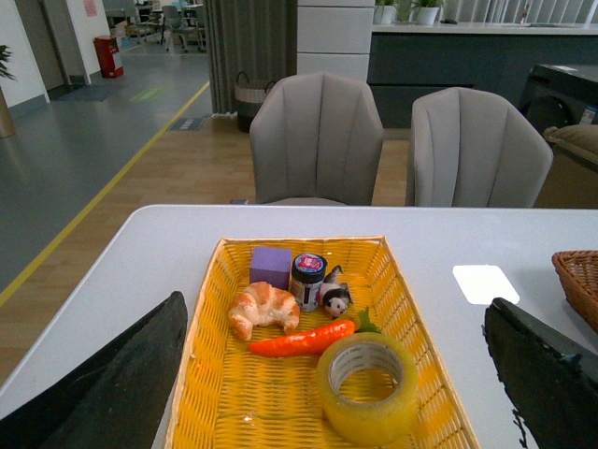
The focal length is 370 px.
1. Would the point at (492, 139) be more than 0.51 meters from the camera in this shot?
Yes.
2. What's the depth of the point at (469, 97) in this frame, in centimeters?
Approx. 114.5 centimeters.
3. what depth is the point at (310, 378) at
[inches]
Approx. 18.0 inches.
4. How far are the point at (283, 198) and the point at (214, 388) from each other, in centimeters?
Approx. 102.2 centimeters.
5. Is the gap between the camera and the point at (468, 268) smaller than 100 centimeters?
Yes.
